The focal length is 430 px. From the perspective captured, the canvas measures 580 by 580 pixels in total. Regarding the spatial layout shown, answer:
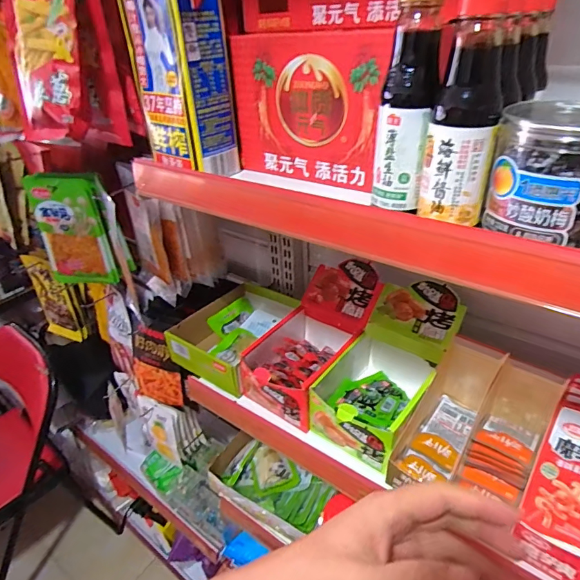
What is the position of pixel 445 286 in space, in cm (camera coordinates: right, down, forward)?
(23.8, -0.5, 65.1)

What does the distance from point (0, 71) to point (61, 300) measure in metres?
0.62

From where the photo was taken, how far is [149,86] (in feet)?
1.52

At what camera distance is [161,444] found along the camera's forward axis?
3.315 ft

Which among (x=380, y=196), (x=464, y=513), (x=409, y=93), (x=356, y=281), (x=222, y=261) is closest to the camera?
(x=464, y=513)

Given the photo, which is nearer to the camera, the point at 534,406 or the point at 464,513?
the point at 464,513

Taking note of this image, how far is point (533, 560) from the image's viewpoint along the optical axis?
1.419 feet

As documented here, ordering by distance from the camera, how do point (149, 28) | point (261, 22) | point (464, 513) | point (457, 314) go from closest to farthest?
point (464, 513) < point (149, 28) < point (261, 22) < point (457, 314)

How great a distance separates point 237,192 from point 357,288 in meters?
0.28

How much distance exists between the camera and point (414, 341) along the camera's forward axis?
24.03 inches

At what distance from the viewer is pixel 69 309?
1.09 metres

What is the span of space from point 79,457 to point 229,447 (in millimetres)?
848

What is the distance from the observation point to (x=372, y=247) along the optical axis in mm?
526

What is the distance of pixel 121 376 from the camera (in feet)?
3.59

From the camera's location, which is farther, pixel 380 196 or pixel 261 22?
pixel 261 22

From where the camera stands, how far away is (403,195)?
1.129 feet

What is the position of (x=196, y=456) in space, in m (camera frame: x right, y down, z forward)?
(-0.227, 0.404, 1.034)

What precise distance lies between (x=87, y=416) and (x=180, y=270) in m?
0.91

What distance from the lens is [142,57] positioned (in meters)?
0.46

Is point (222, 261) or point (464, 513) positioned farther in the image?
point (222, 261)

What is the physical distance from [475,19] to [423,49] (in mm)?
40

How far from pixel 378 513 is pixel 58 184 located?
716mm

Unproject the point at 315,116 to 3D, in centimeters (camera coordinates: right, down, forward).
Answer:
(2.6, -17.5, 43.1)
